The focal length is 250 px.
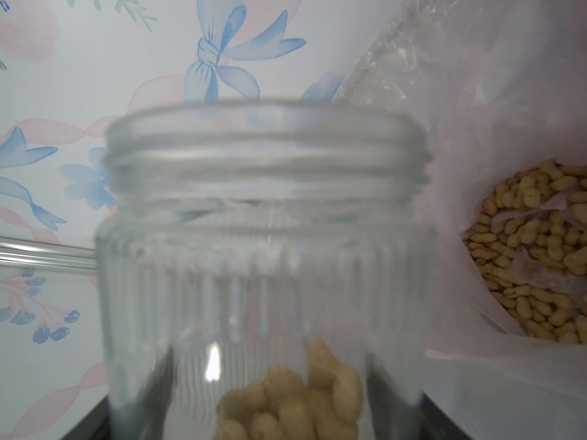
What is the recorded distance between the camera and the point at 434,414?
0.066 m

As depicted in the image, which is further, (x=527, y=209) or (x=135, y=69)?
(x=135, y=69)

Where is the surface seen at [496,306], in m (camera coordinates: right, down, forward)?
(0.206, 0.083, 0.276)

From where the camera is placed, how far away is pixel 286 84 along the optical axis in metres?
0.400

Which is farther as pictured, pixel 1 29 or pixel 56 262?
pixel 56 262

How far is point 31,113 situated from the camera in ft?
0.980

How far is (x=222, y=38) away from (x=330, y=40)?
162mm

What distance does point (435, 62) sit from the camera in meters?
0.191

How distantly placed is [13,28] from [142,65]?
0.133 m

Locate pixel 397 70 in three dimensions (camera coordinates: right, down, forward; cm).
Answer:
(7.7, -10.6, 19.7)

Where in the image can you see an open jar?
[266, 237]

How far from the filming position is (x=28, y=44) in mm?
263

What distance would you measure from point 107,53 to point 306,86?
28.4 centimetres

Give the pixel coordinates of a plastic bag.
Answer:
(491, 94)

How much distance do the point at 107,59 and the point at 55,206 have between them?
0.850 ft

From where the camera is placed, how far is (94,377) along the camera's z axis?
347mm

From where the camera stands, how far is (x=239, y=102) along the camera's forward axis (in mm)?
390

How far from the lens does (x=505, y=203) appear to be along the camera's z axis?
0.270 metres

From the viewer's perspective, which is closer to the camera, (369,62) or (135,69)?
(369,62)
